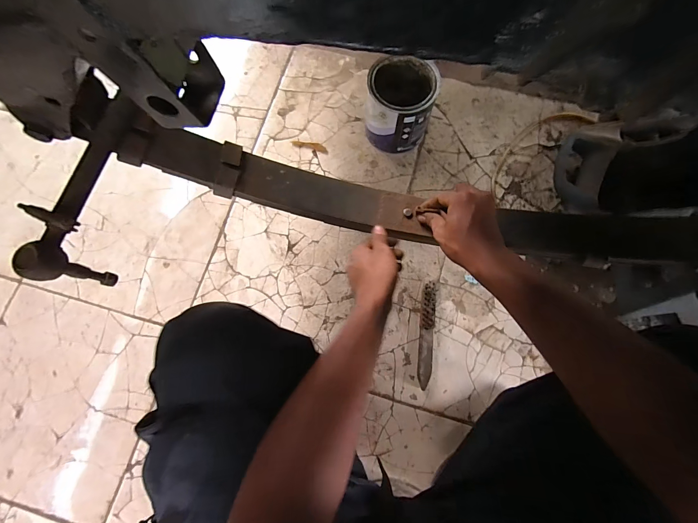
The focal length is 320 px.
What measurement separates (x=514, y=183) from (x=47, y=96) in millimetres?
805

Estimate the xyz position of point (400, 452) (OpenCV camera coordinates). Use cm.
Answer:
(10.1, 37.3, 61.9)

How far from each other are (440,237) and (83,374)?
0.76 metres

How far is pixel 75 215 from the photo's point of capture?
352 mm

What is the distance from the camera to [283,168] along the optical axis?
1.519ft

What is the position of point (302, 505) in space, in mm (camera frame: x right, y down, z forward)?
(-37, 194, 252)

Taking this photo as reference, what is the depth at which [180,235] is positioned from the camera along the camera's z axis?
736mm

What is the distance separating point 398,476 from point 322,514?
16.45 inches

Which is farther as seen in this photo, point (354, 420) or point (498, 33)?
point (354, 420)

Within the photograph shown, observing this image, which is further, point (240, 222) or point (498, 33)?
point (240, 222)

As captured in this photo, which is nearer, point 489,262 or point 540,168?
point 489,262

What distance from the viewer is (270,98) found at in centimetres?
80.7

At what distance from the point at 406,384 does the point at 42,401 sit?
29.14 inches

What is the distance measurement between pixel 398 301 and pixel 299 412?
447 mm

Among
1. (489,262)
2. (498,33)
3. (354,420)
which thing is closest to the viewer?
(498,33)

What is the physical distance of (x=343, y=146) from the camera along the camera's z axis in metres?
0.77

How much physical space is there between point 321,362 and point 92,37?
12.22 inches

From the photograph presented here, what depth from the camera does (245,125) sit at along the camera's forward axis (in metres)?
0.79

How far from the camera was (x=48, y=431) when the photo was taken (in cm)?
62.9

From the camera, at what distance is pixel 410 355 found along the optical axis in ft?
2.20

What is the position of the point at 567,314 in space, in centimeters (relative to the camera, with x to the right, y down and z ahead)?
(20.5, 5.0, 29.8)

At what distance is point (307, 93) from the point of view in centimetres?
80.3

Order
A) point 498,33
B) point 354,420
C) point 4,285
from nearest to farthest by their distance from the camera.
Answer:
point 498,33 → point 354,420 → point 4,285
